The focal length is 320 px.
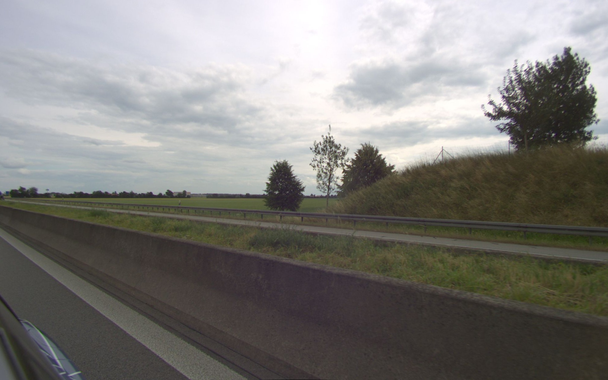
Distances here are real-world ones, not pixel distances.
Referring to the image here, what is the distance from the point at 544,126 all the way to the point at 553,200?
7.79 metres

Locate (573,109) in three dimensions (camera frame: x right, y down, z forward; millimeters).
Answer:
(17927, -5048, 20703)

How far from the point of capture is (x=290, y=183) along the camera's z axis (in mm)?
36910

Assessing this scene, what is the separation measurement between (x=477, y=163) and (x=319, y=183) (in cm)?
1246

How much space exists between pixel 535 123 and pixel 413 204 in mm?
8904

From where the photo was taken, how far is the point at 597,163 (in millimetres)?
16819

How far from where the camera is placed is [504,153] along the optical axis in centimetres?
2120

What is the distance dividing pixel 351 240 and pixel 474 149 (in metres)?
16.0

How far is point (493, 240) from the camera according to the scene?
12.8 metres

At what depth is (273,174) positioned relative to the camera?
37.2m

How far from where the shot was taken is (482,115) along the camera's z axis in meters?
20.9

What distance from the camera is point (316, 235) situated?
44.3 ft

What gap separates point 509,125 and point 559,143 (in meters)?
4.31

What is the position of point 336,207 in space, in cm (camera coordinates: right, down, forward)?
(300, 150, 2567)

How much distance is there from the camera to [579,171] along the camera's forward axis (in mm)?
17442

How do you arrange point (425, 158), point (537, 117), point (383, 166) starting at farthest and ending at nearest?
point (383, 166)
point (425, 158)
point (537, 117)

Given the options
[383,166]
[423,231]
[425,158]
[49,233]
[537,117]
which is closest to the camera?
[49,233]

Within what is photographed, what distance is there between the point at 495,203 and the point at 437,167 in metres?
6.69

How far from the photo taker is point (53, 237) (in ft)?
27.9

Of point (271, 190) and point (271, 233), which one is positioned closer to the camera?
point (271, 233)

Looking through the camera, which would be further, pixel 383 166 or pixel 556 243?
pixel 383 166

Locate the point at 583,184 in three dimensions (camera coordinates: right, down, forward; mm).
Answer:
(14853, -232, 16506)
